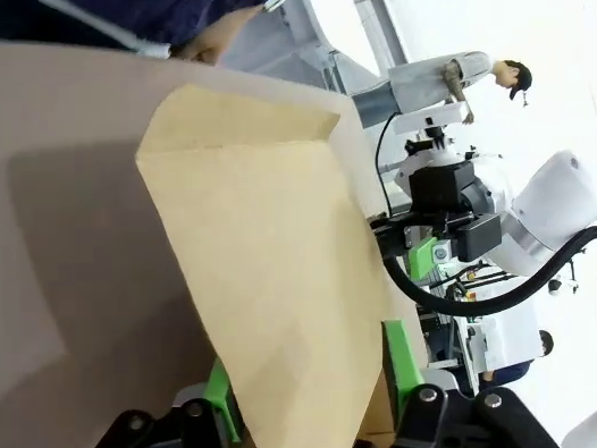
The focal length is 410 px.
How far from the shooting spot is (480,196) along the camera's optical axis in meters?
0.390

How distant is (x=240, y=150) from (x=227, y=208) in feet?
0.171

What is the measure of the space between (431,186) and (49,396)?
363mm

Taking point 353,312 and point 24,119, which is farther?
point 353,312

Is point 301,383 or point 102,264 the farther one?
point 102,264

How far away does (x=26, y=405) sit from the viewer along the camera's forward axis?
5.39 inches

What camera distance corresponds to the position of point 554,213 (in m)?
0.428

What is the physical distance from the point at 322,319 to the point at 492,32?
4.021 metres

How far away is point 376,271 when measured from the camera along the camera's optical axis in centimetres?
34.2

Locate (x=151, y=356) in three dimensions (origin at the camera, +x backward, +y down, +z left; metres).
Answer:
(-0.212, 0.074, 0.082)

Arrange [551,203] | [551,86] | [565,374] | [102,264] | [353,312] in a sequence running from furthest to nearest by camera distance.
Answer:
[551,86] > [565,374] > [551,203] > [353,312] > [102,264]

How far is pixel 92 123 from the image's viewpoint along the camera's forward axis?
0.210m

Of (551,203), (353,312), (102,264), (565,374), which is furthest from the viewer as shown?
(565,374)

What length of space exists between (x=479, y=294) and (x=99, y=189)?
2694mm

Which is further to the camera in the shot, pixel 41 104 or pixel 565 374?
pixel 565 374

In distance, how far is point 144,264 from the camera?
8.86 inches

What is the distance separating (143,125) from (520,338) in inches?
96.35

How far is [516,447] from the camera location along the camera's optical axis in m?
0.079

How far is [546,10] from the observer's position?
9.920ft

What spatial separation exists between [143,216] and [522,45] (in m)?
4.041

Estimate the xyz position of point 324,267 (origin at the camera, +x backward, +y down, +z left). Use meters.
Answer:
(-0.249, 0.026, -0.015)

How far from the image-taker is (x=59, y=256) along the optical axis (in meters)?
0.175

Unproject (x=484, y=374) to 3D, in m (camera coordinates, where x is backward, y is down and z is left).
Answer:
(-2.337, 0.970, -1.191)
